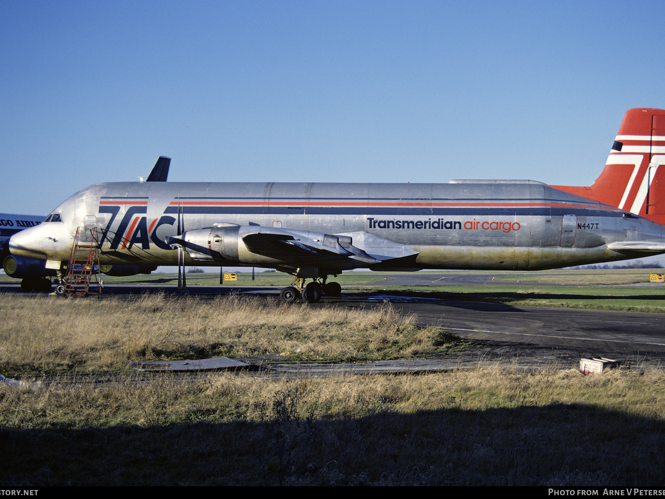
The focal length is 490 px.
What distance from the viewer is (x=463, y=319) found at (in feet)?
60.7

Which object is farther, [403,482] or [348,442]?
[348,442]

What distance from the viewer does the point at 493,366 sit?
10072 mm

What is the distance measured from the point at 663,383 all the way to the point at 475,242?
49.2 feet

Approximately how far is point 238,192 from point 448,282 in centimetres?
4219

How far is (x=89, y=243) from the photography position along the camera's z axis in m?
25.4

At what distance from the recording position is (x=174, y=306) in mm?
20022

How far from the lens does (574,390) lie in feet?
27.9

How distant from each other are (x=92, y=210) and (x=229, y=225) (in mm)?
7578

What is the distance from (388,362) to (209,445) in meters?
6.25

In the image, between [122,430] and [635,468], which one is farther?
[122,430]

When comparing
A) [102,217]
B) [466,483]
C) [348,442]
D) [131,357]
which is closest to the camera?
[466,483]

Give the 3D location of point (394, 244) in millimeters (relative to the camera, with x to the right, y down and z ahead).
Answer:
(3014, -263, 23761)

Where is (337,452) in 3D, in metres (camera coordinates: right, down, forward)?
(0.06, 2.35, 5.64)

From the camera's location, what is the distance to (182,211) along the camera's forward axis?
80.6 feet

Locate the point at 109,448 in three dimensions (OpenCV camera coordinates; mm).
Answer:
(-2569, 2295, 5727)

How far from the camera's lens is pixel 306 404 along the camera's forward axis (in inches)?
294

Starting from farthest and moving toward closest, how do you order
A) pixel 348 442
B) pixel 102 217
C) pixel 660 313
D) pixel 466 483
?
1. pixel 102 217
2. pixel 660 313
3. pixel 348 442
4. pixel 466 483

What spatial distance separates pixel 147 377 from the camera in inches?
364

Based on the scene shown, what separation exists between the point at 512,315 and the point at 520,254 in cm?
487

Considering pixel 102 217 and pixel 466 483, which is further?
pixel 102 217

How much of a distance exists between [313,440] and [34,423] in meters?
3.68

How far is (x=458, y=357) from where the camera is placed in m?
11.9
